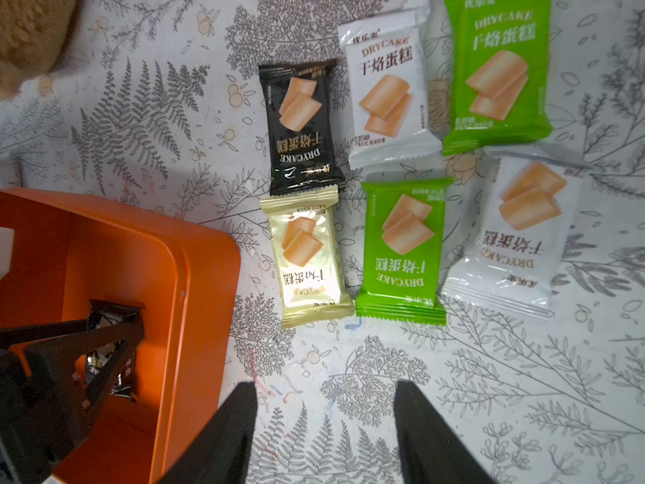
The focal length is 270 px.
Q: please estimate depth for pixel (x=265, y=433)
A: 21.3 centimeters
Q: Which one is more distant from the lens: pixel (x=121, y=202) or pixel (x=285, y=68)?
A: Pixel (x=121, y=202)
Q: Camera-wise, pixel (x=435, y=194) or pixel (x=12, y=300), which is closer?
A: Pixel (x=435, y=194)
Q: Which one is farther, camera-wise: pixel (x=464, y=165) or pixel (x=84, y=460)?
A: Pixel (x=84, y=460)
